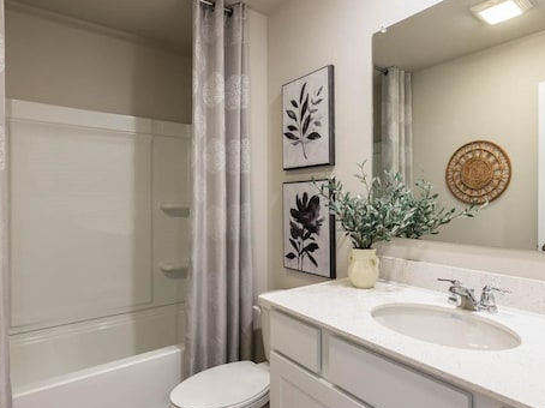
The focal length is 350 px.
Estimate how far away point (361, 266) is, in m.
1.381
